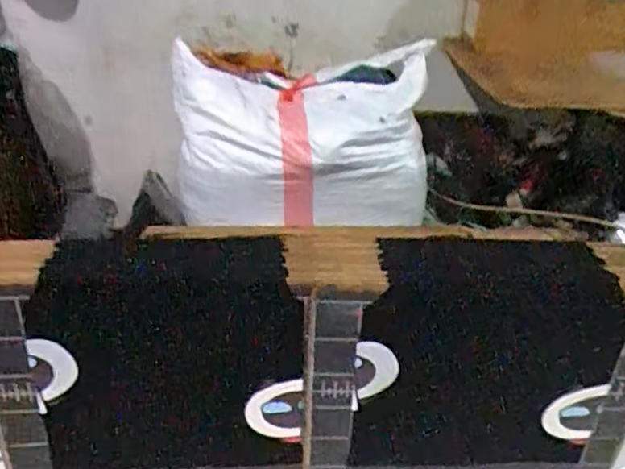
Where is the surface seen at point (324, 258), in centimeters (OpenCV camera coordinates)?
(2.6, 5.3, 133.9)

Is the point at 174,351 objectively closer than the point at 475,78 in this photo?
Yes

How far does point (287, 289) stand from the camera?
4.289ft

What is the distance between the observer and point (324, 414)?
1.450 metres

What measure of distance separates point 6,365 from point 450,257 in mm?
1032

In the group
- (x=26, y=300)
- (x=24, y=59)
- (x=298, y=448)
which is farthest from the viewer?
(x=24, y=59)

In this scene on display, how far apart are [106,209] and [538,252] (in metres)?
1.550

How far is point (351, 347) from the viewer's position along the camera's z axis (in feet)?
4.446

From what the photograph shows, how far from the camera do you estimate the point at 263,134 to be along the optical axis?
4.115ft

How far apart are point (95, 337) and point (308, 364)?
1.625 feet

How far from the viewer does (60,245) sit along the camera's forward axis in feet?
4.239

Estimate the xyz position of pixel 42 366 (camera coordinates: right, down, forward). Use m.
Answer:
(-0.612, 0.298, 1.360)

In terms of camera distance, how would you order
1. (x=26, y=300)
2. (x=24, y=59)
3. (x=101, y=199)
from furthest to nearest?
(x=101, y=199)
(x=24, y=59)
(x=26, y=300)

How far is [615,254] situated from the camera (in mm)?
1316

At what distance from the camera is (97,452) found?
1491 millimetres

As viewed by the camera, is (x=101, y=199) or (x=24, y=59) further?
(x=101, y=199)

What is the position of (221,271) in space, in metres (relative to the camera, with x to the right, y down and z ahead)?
(-0.205, 0.083, 1.358)

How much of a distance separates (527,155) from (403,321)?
27.29 inches

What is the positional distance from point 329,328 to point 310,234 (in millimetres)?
217

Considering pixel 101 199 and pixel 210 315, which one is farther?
pixel 101 199

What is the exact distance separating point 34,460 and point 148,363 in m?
0.401

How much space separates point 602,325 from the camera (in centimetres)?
136.3

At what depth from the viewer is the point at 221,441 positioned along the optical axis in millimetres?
1506
